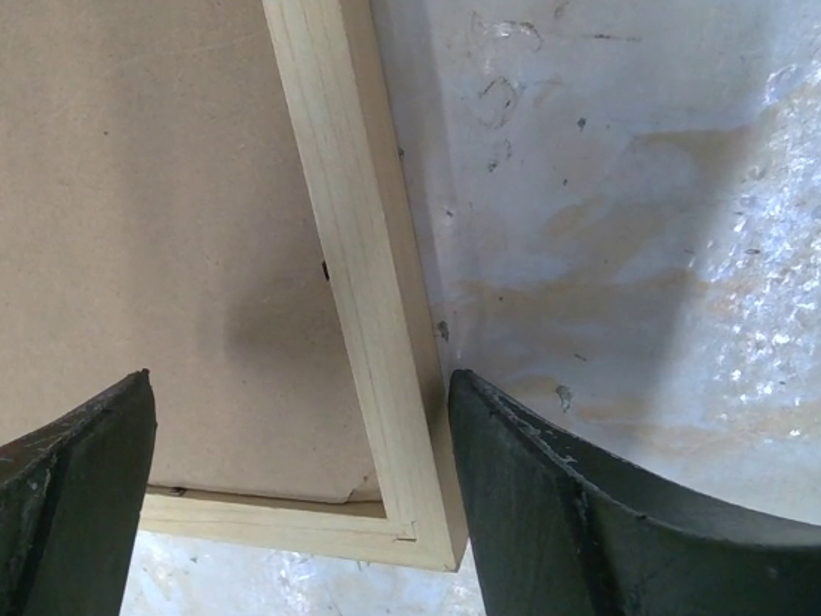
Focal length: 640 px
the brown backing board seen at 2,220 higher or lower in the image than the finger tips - Higher.
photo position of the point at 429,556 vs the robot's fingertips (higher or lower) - Lower.
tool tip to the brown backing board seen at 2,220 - 10 centimetres.
